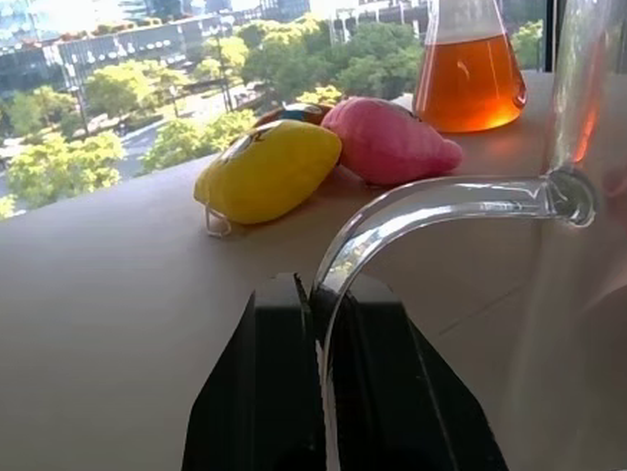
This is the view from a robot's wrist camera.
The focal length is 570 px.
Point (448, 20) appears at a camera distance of 518 millimetres.
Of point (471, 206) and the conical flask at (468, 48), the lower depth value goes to point (471, 206).
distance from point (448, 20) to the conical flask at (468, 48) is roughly 29 millimetres
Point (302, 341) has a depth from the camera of 75 millimetres.
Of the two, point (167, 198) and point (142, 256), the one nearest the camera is point (142, 256).
